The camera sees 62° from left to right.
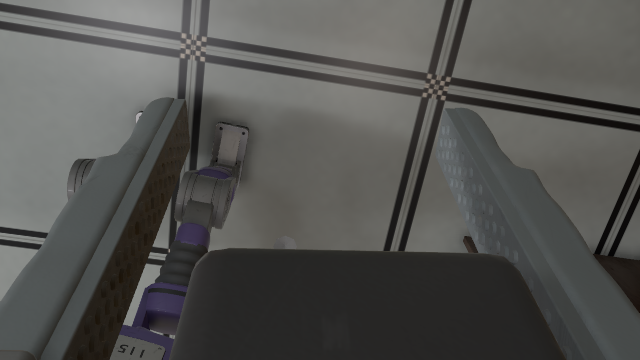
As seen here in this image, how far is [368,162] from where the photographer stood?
56.92 inches

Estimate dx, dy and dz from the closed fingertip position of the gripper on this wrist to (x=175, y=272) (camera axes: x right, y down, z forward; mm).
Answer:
(-241, 171, 732)

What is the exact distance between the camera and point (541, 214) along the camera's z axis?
0.12 meters

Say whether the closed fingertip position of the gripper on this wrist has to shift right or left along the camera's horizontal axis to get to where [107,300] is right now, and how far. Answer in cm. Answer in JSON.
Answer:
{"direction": "left", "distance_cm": 3.6}

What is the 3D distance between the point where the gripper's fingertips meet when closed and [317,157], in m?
1.27

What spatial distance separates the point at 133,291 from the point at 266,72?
1.27 meters

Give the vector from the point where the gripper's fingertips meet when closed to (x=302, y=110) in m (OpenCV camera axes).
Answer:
(-0.044, -0.163, 1.215)

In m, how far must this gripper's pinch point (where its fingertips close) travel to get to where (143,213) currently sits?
0.07

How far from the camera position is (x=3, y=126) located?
1.39 m

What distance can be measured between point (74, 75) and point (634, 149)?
1472mm

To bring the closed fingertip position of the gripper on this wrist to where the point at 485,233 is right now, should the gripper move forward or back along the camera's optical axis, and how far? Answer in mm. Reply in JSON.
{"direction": "back", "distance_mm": 41}

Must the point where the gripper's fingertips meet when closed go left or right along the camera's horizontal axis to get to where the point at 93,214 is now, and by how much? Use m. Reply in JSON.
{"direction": "left", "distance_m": 0.044}

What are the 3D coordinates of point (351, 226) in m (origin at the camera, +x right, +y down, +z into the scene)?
(0.090, 0.132, 1.526)

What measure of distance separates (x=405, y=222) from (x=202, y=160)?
590 mm

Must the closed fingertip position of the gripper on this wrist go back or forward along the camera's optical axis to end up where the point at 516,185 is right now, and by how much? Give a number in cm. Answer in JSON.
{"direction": "back", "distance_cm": 4.2}

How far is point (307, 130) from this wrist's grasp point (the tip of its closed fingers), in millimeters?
1243

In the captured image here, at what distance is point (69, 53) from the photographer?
131.4cm

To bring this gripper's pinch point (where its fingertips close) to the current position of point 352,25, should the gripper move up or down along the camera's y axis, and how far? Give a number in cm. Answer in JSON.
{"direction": "up", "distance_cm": 35.7}

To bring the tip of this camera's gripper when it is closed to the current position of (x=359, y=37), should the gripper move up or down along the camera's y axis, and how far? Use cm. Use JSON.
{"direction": "up", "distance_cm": 33.2}

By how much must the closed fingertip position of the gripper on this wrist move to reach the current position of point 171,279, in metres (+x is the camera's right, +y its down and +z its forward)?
(-0.245, 0.181, 0.723)
